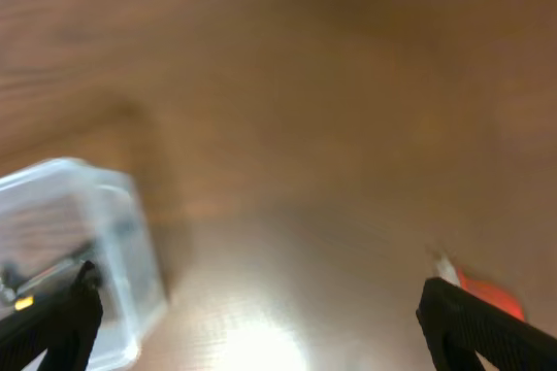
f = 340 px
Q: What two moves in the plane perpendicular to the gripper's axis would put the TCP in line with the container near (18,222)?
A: Left 287 mm and down 135 mm
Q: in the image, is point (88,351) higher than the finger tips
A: No
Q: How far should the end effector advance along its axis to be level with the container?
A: Approximately 268 mm
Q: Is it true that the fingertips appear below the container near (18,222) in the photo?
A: Yes
